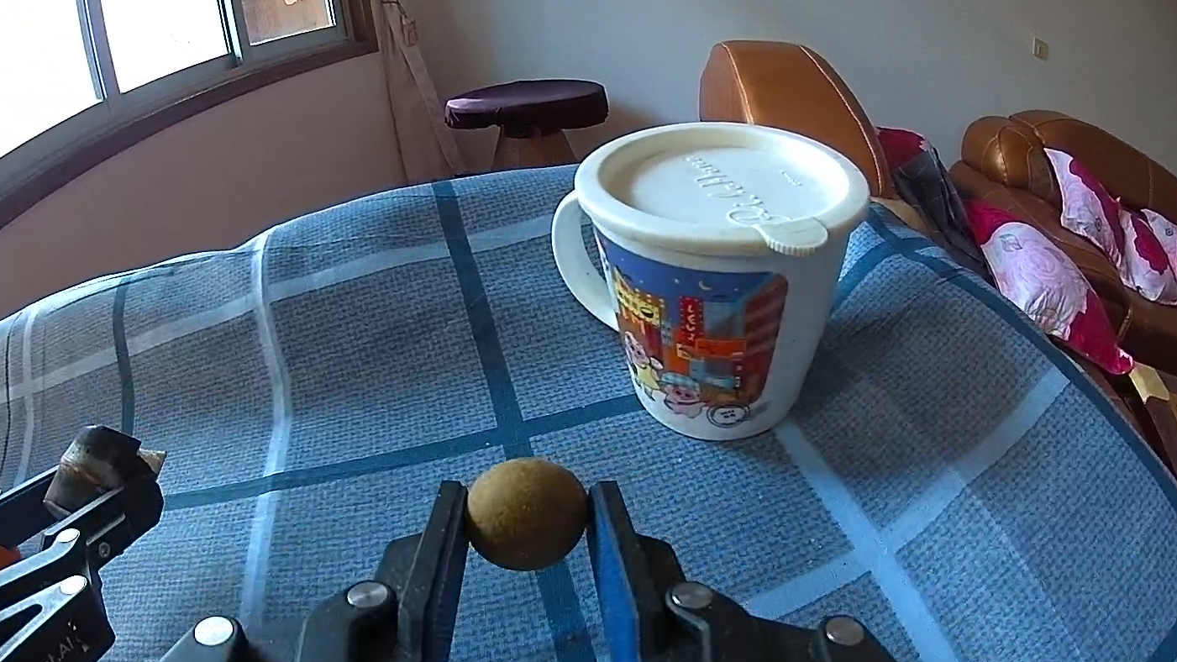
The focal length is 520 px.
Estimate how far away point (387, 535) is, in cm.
17.1
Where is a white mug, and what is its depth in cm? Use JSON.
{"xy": [743, 275], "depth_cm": 12.9}
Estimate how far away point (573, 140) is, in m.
2.009
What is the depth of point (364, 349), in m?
0.233
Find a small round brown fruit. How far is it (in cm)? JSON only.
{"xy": [528, 507], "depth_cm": 10.4}
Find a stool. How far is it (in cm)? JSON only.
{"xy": [533, 112], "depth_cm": 163.9}
